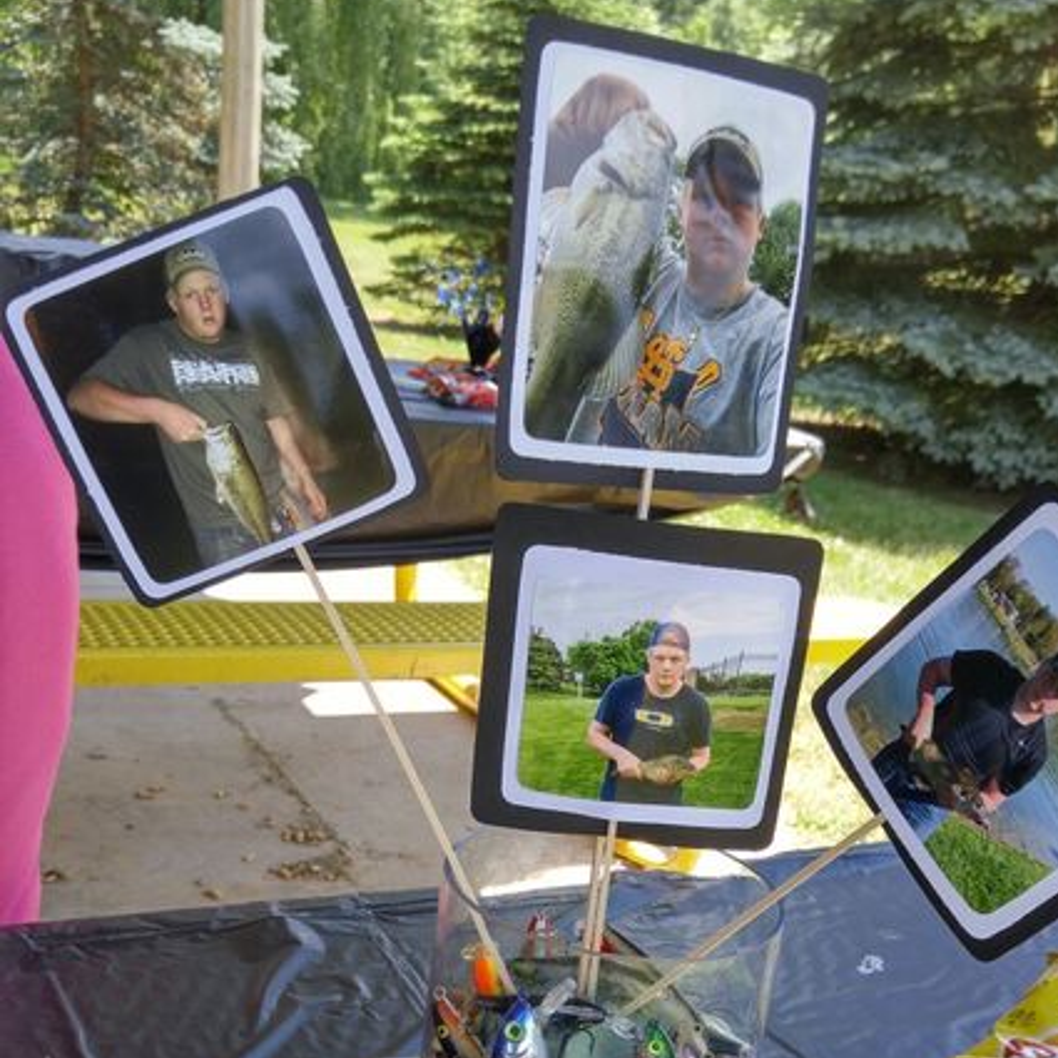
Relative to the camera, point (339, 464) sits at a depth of 90.3 cm.
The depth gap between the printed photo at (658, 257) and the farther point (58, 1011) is 28.4 cm.
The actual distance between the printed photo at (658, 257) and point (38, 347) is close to 23.4 cm.
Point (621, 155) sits 84.2 cm from the camera.
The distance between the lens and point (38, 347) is 86.8 cm.
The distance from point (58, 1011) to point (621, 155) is 52.4 cm.
